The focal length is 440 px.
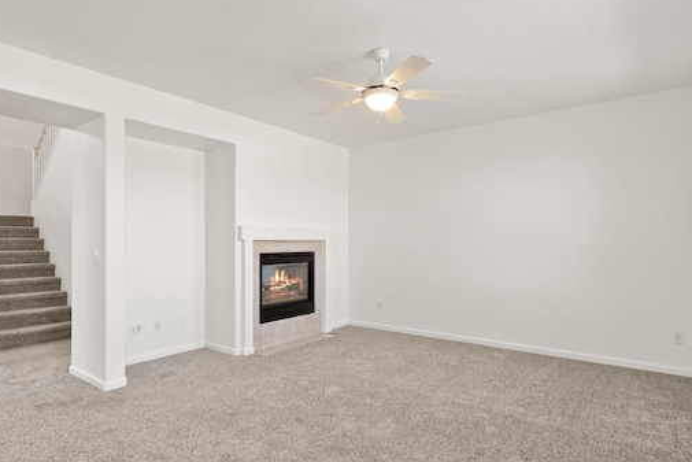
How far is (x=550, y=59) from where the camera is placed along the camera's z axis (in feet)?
11.1

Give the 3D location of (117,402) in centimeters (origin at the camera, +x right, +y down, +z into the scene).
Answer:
(-174, 130, 326)

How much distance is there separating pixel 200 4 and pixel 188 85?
142 centimetres

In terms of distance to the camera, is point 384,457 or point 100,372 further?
point 100,372

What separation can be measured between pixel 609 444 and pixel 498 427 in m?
0.63

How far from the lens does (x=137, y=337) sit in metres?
4.43

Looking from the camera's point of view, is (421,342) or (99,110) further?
(421,342)

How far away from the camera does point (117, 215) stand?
3.65 m

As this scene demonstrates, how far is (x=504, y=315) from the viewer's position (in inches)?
197

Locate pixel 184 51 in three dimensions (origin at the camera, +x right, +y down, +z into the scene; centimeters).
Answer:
(-118, -131, 319)

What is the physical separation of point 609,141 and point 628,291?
4.87 ft

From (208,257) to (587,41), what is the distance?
162 inches

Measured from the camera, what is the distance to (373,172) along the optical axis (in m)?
6.17

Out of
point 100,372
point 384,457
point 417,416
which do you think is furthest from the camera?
point 100,372

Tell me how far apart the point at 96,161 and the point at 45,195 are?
3.92 m

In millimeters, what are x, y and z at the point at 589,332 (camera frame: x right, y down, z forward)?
(2496, 1041, 4471)

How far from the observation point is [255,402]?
10.7 feet

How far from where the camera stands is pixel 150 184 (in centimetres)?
462

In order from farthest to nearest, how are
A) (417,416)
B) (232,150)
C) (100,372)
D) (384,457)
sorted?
(232,150), (100,372), (417,416), (384,457)

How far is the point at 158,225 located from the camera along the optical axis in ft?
15.3

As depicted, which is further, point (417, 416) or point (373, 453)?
point (417, 416)

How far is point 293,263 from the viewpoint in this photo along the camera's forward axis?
18.3ft

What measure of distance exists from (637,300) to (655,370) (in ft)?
2.16
